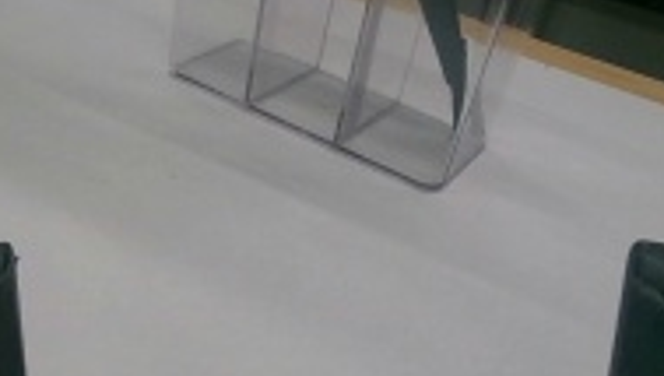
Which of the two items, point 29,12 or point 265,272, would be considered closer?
point 265,272

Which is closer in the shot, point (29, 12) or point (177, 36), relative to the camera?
point (177, 36)

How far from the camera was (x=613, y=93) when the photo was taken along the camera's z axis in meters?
0.41

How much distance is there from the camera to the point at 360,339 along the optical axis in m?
0.21

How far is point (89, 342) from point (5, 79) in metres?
0.15

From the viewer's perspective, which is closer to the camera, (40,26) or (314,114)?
(314,114)

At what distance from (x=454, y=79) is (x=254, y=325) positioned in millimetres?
111

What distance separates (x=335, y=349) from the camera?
0.675ft

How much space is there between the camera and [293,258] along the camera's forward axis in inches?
9.28

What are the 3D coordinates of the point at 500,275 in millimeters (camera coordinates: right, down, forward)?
(53, 29, 251)

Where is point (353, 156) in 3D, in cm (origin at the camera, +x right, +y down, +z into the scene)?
(0.7, -1.2, 29.5)

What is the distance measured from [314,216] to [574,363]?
0.09 m

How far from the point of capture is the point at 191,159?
0.27m

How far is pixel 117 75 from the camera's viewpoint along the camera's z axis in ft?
1.03

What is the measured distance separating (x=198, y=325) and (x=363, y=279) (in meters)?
0.06

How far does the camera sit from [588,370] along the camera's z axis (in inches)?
8.70

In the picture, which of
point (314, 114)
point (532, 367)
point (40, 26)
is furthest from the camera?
point (40, 26)

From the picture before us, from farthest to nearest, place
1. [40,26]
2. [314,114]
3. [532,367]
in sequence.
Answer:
1. [40,26]
2. [314,114]
3. [532,367]

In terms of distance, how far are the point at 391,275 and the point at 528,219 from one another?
7.1 cm

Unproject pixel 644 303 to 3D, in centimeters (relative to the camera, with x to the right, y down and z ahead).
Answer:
(3.6, 1.3, 9.1)

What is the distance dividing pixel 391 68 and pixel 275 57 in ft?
0.16

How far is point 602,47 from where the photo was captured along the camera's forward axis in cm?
172.7

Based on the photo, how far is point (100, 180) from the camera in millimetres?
248
